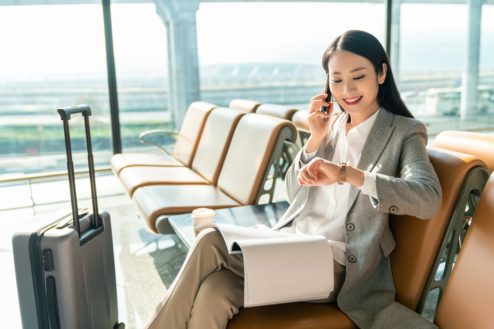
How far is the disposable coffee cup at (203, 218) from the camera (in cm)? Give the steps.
Opposite edges: (195, 209), (195, 237)
Physical size ≈ 11.0 cm
Size in the image = 237 - 209 = 28 px
Focal length ≈ 390 px
Distance from the camera = focal length × physical size / size in the image = 390 × 11.0 / 28 = 153.2 cm
